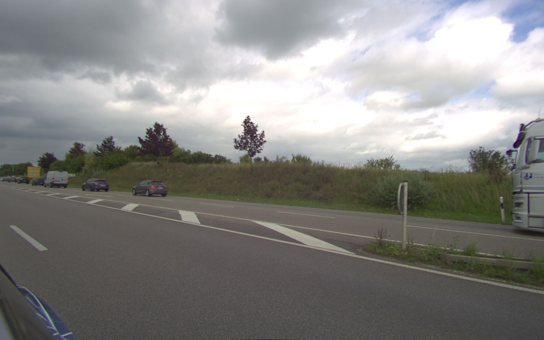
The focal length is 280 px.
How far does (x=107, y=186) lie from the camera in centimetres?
3213

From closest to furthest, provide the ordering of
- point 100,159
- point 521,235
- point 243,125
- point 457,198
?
1. point 521,235
2. point 457,198
3. point 243,125
4. point 100,159

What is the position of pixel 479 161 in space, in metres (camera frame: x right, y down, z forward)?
(16.49, -0.60, 22.00)

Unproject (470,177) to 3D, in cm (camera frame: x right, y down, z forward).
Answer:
(1247, 53, 1742)

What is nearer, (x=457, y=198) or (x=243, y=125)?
(x=457, y=198)

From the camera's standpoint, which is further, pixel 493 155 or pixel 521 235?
pixel 493 155

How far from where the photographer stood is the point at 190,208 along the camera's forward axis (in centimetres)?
1405

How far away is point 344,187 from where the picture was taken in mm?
20650

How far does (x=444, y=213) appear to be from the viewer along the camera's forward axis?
15.1 m

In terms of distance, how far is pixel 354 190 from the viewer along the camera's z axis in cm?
1982

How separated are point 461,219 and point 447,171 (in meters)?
8.53

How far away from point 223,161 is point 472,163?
2951 cm

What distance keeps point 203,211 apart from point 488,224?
11598 millimetres

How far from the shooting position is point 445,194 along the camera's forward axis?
1651cm

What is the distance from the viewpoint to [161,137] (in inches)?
1747

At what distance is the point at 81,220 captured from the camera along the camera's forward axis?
30.8 feet

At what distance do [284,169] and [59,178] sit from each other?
3559 cm

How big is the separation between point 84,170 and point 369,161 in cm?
5461

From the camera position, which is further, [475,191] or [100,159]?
[100,159]

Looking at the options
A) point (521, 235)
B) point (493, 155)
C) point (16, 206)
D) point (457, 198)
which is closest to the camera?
point (521, 235)

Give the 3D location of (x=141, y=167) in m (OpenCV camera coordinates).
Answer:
(-22.09, -0.27, 49.52)

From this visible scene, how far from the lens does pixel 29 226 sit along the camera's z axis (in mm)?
8236

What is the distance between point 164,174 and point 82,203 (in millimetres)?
24339
